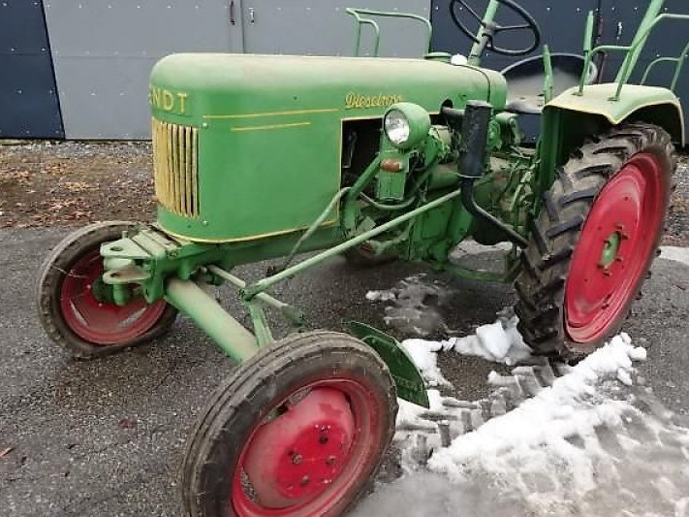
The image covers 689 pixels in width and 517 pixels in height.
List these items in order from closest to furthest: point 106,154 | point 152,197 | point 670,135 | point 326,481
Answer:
point 326,481 < point 670,135 < point 152,197 < point 106,154

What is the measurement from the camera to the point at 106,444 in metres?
2.45

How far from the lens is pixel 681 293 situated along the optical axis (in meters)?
3.75

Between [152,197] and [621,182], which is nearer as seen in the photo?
[621,182]

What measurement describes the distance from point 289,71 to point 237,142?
33cm

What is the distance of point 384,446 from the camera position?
2.11m

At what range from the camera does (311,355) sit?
6.05 ft

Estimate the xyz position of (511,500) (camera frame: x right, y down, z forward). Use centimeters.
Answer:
(59, 85, 219)

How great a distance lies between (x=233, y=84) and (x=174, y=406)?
138cm

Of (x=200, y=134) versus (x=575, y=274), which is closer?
(x=200, y=134)

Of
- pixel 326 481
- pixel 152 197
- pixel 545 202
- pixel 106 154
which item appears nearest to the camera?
pixel 326 481

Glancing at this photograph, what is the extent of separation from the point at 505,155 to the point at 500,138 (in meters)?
0.17

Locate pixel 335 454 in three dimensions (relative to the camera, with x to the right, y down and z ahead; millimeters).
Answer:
(-28, 627, 2010)

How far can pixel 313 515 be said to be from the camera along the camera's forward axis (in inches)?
80.1

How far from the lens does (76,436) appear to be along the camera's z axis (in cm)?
248

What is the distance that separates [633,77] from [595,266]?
4762 mm

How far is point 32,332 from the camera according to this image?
10.6 ft

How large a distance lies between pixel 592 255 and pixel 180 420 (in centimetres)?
194

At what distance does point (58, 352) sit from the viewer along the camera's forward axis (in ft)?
9.92

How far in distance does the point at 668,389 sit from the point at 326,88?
2042mm

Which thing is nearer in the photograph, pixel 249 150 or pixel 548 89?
pixel 249 150

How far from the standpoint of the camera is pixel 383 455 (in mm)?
2133

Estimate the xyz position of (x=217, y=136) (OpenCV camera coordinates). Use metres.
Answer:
(-0.44, -0.42, 2.15)
